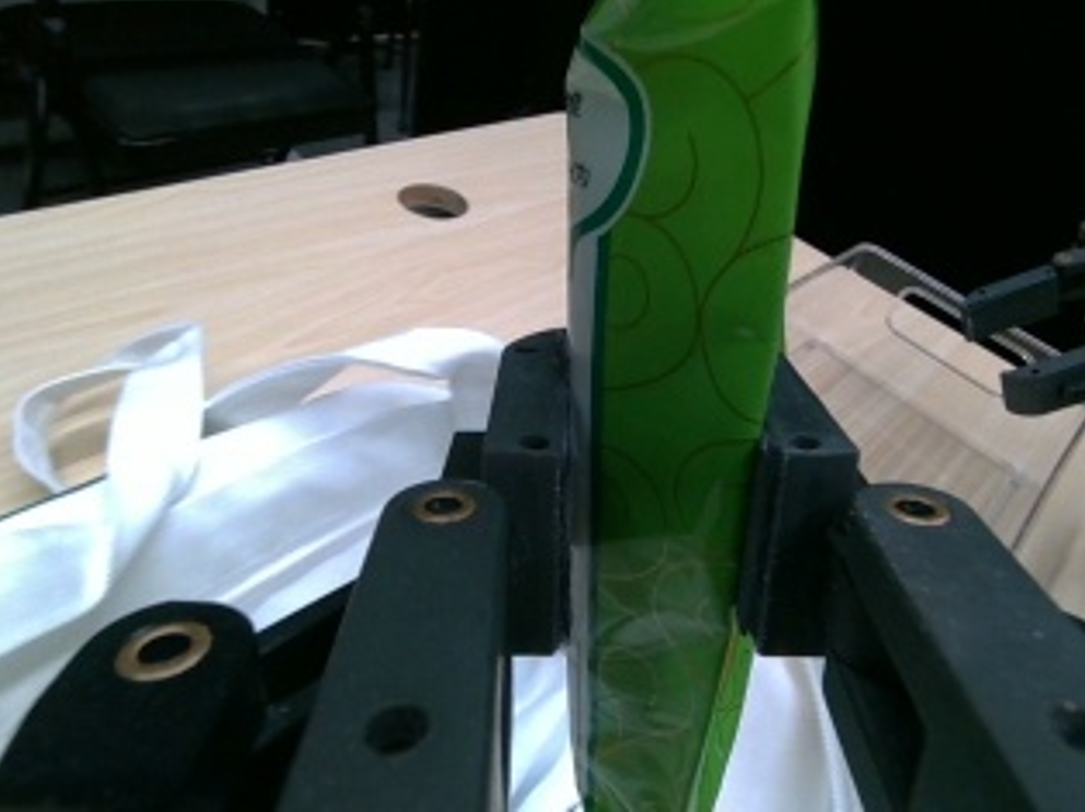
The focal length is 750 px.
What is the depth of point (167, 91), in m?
0.96
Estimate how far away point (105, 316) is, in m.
0.36
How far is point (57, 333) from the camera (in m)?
0.35
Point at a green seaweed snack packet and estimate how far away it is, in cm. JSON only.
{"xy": [692, 74], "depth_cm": 6.8}
